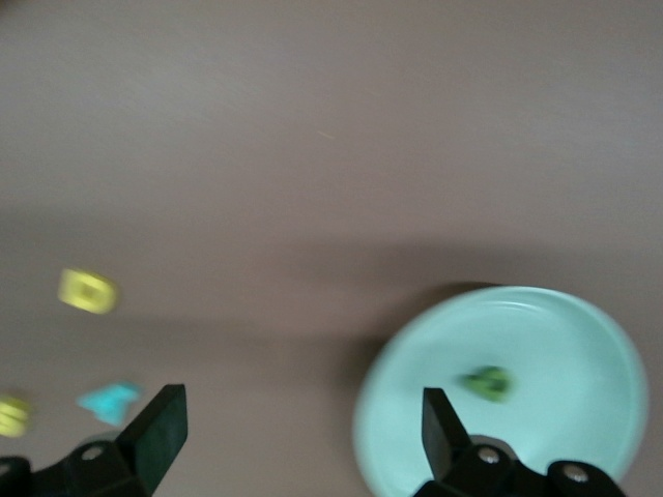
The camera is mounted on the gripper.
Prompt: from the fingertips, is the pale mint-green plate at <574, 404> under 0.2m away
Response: No

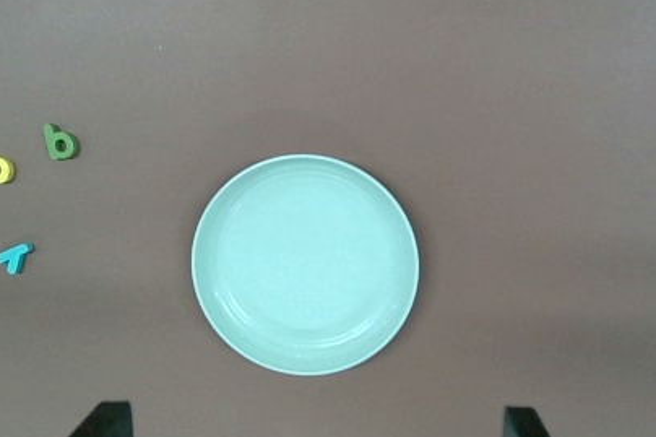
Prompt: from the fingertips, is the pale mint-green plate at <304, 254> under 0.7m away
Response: Yes

